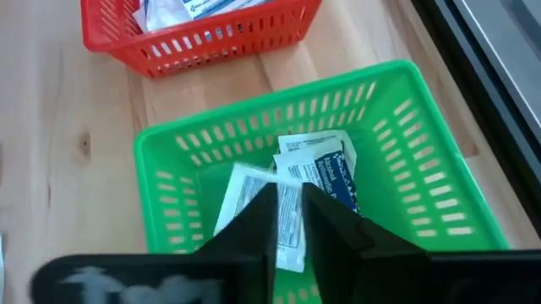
**So how far away from us is the point at (51, 274) in this picture?**
36 millimeters

**How far into the scene is the point at (69, 103), counting from the camera?**
212 millimeters

**Of the point at (64, 132) and the point at (210, 234), which has the smaller depth?**
the point at (210, 234)

**depth of the point at (342, 128)**
192 millimeters

**If I drew a straight line from the point at (51, 247) to the point at (51, 274), how long would it be?**
191 millimeters

**Measure the point at (508, 116) to the point at (69, 103), straight line.**
310 millimeters

